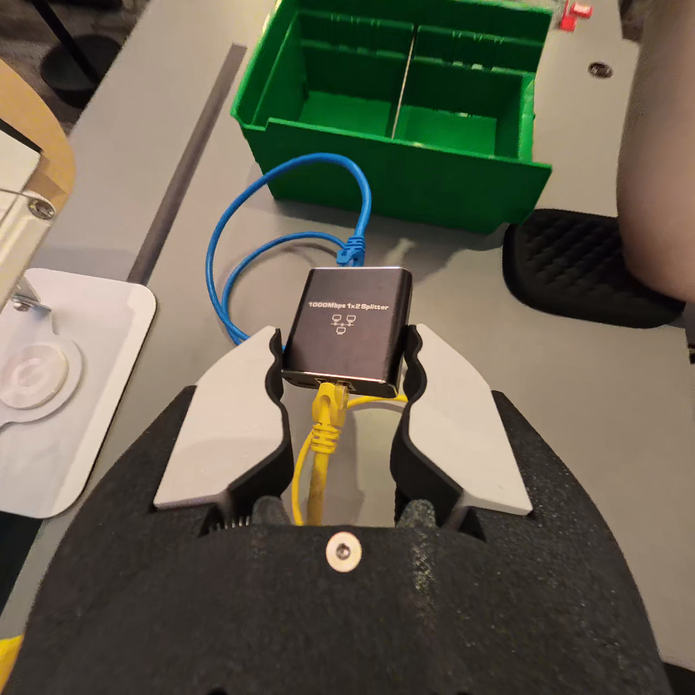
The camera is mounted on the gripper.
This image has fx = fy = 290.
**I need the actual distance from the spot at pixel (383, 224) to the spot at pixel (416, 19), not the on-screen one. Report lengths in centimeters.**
I get 22.0cm.

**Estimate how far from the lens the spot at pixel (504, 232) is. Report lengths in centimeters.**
It's roughly 34.4cm from the lens.

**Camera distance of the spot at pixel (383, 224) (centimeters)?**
34.6cm.

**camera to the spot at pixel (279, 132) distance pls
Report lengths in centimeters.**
Somewhere near 26.0cm.

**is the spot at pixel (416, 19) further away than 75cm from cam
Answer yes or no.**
No

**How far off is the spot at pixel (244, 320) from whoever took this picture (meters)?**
0.308m from the camera.

